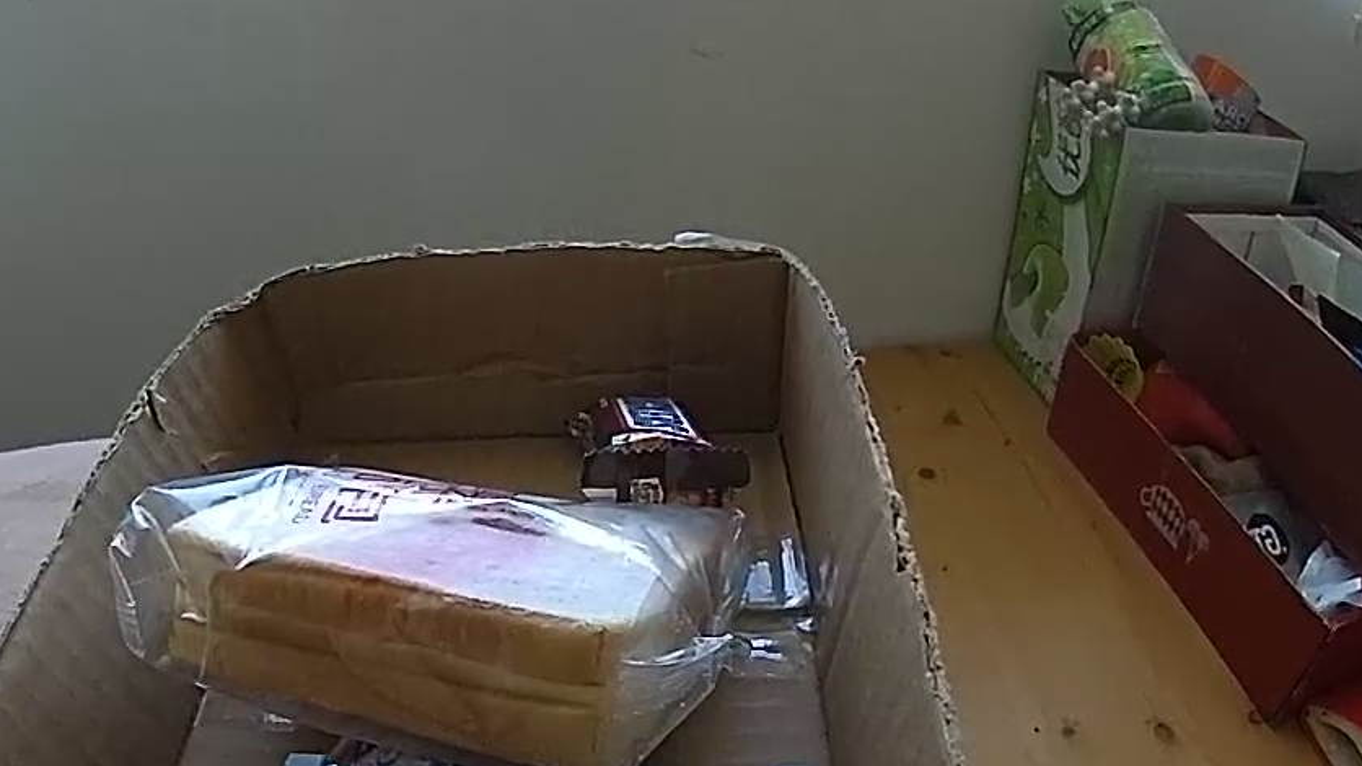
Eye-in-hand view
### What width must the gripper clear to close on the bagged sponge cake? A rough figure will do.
0.05 meters

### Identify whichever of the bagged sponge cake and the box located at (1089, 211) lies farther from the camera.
the box

